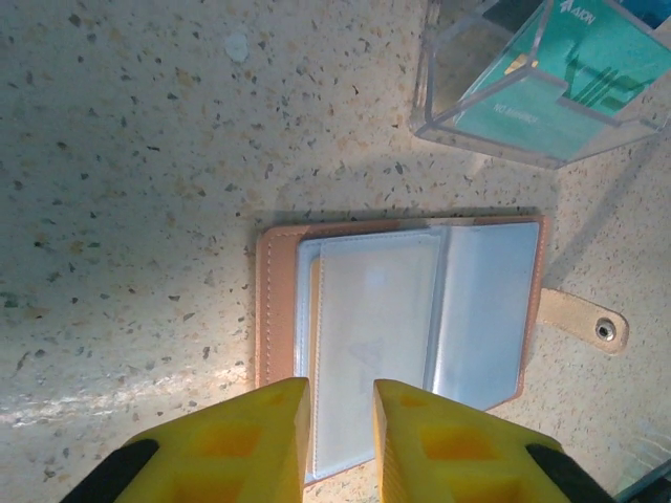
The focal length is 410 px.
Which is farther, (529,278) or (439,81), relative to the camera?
(529,278)

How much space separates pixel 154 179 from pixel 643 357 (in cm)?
39.9

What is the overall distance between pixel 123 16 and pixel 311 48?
0.054 metres

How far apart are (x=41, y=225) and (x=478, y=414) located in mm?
110

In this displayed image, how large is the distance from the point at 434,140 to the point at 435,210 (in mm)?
29

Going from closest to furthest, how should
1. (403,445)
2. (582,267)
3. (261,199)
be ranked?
(403,445) < (261,199) < (582,267)

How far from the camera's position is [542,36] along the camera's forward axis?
13.4 cm

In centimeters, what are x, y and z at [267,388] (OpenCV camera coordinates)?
(-1.4, 2.8, 8.3)

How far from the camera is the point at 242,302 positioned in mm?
136

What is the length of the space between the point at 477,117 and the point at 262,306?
0.107 meters

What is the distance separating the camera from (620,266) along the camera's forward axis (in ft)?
0.922

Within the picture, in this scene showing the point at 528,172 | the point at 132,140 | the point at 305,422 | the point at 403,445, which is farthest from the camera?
the point at 528,172

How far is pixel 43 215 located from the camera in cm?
10.2

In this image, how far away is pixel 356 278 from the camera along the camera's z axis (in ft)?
0.477

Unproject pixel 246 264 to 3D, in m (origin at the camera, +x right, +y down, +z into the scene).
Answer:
(-0.029, 0.004, 0.134)

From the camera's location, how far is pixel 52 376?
4.34 inches

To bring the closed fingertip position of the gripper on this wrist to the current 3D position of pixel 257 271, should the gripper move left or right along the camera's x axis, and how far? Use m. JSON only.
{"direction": "left", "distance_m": 0.026}

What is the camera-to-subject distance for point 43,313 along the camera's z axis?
106mm

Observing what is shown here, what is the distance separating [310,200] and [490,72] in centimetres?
7.7

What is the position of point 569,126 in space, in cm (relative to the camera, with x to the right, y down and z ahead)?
(9.3, -4.9, 16.0)

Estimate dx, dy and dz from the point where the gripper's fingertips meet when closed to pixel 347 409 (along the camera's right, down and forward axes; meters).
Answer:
(0.003, 0.026, 0.062)

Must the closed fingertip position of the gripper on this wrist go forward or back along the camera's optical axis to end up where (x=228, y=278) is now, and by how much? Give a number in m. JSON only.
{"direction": "forward", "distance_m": 0.038}

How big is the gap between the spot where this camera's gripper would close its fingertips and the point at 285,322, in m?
0.050

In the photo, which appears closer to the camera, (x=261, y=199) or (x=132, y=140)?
(x=132, y=140)

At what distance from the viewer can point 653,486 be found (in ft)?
1.357

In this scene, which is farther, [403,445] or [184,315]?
[184,315]

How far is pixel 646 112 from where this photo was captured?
0.255 m
